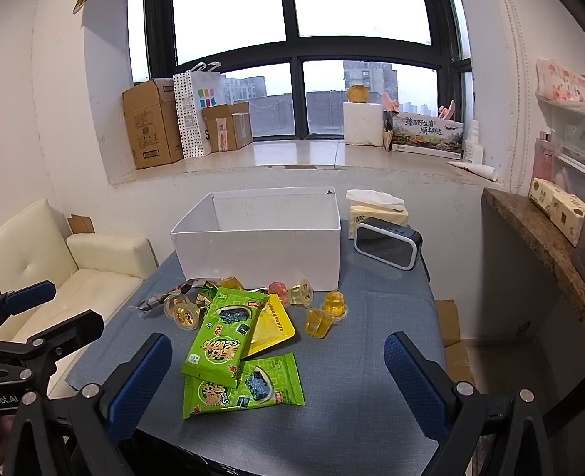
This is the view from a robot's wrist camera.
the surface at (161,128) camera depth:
0.896 m.
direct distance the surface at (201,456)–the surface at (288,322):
0.210 m.
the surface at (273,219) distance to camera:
0.596 m.
